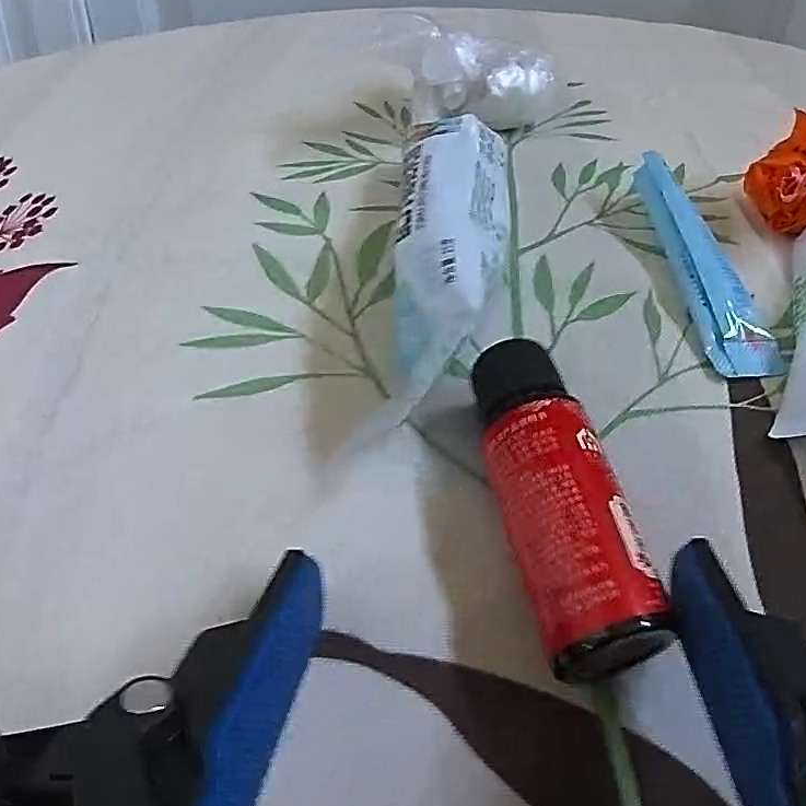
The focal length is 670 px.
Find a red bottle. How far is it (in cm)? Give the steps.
Position in the image: (563, 522)
Edges: (503, 532), (618, 483)
Size in the image = √((618 − 503)² + (532 − 483)²) = 125 px
Real size ≈ 2.3 cm
Depth = focal length × real size / size in the image = 670 × 2.3 / 125 = 12.3 cm
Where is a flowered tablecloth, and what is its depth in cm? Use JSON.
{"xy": [46, 444], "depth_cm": 14.1}
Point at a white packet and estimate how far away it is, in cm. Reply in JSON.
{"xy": [446, 240], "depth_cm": 14.9}
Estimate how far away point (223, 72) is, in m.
0.293
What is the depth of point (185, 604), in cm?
11.9
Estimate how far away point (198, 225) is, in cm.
20.1
